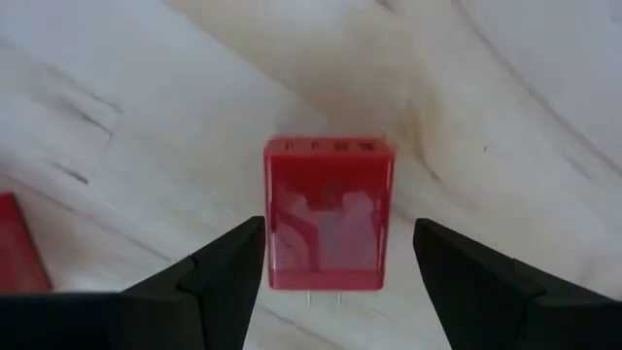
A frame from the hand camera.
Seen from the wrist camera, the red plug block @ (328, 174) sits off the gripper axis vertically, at 0.9 inches up.
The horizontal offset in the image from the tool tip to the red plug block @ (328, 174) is 0.2 inches left.
